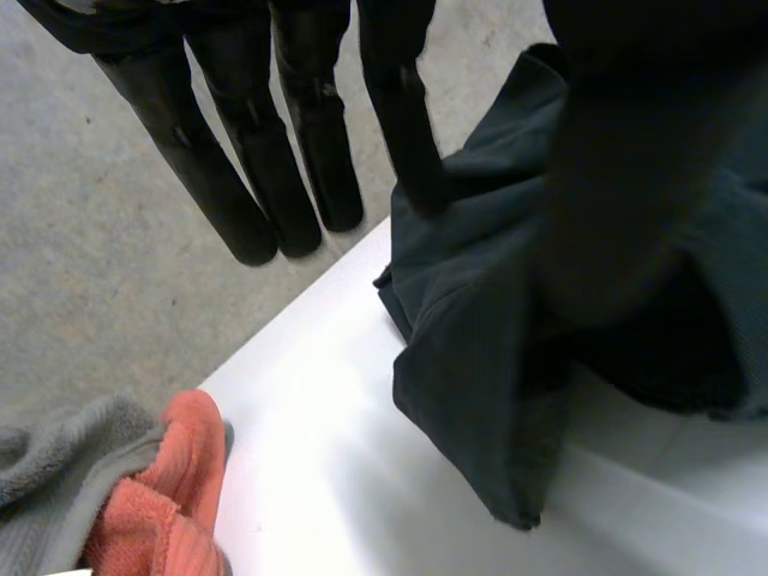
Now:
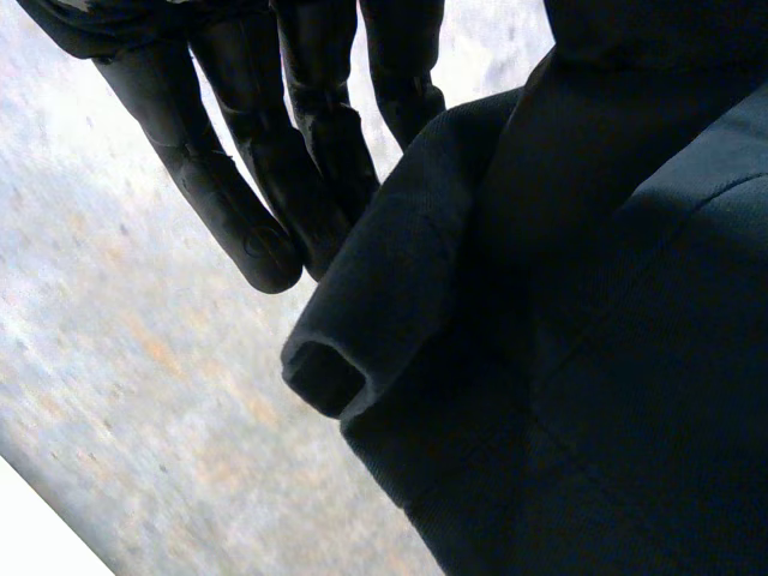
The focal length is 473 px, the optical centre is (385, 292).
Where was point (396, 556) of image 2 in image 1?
[67, 327]
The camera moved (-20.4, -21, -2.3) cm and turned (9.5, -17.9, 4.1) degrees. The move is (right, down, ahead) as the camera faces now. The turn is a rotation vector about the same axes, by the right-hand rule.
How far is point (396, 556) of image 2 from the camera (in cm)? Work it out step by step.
Same point in image 1: (67, 327)
Lens distortion: small
Without the rotation = (67, 327) rotated by (-9.5, 17.9, -4.1) degrees = (249, 413)
Disparity in x = 249 - 396 = -147 px
Pixels from centre = 249 - 385 = -136 px
Depth = (focal length * move right - pixels from centre * move ahead) / disparity = (473 * (-20.4) - (-136) * (-2.3)) / (-147) = (-9649.2 - 312.8) / (-147) = -9962 / (-147) = 67.8 cm
